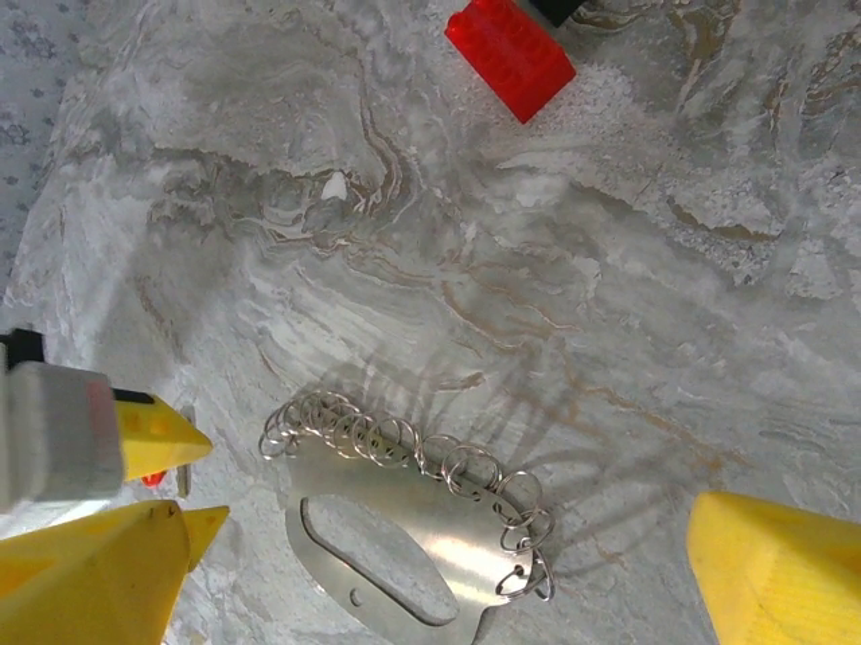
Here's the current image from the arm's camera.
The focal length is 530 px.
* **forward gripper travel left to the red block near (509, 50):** 0.191 m
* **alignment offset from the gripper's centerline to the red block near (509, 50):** right 0.034 m, then up 0.083 m
